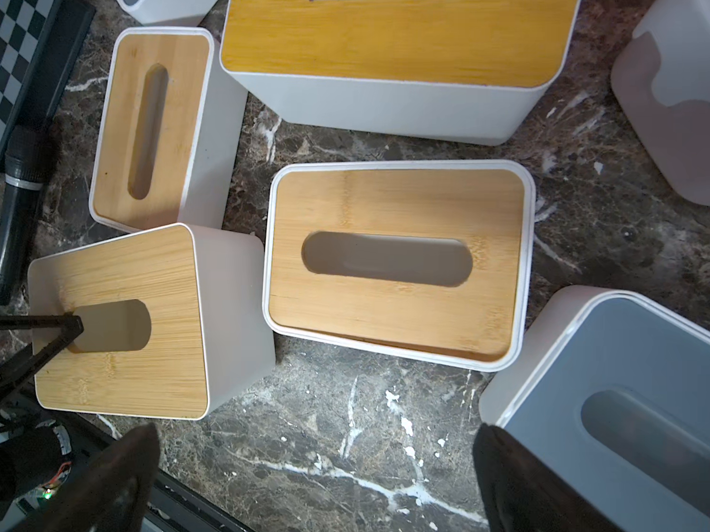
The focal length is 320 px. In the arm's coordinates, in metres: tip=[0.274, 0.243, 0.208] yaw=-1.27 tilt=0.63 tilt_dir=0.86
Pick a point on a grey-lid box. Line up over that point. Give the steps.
Grey-lid box: pixel (650, 411)
Going straight down, the gripper lands at: (384, 350)
Error right in the image ≈ 0.142 m
Error up in the image ≈ -0.021 m
Image right, in the arm's axes = (cos(yaw), sin(yaw)) = (cos(-1.27), sin(-1.27)) = (0.296, -0.955)
Image up, in the arm's axes = (-sin(yaw), cos(yaw)) = (0.955, 0.296)
Move = error right · image right + error up · image up = 0.142 · (0.296, -0.955) + (-0.021) · (0.955, 0.296) = (0.022, -0.142) m
Target = tip + move = (0.274, 0.243) + (0.022, -0.142) = (0.296, 0.101) m
Length of the move = √(0.022² + (-0.142)²) = 0.144 m
Lined up before the move (within 0.02 m)? 0.144 ≥ 0.02, so no
